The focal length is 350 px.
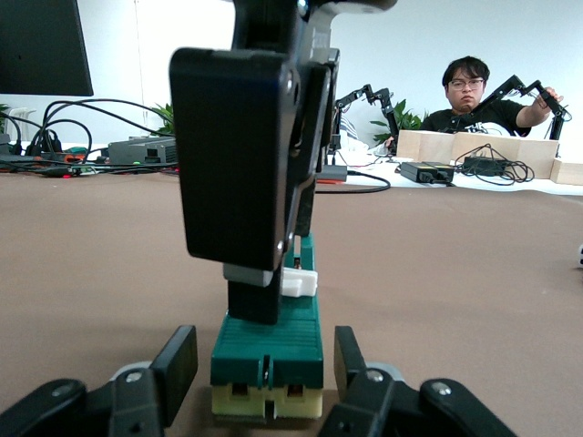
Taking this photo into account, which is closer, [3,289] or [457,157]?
[3,289]

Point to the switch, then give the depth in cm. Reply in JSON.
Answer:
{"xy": [269, 339], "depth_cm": 14.3}

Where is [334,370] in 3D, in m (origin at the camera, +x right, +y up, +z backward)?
(0.018, -0.066, -0.155)

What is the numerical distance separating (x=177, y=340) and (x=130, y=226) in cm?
26.8

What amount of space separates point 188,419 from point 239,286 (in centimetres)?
5.6

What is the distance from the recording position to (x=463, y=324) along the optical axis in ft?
0.696

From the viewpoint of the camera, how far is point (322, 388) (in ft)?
0.440

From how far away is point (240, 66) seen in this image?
3.75 inches

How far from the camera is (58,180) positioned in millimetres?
584

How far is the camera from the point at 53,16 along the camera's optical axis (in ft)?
2.303

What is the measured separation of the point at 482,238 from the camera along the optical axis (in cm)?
37.2

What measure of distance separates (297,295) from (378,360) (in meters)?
0.057

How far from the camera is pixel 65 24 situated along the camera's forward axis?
708 mm

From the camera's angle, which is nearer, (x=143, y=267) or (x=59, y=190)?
(x=143, y=267)

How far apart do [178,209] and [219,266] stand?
187 millimetres

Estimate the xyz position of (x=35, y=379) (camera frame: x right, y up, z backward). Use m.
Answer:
(-0.116, -0.071, -0.158)

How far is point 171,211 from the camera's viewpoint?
431 millimetres

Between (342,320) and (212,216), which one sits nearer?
(212,216)
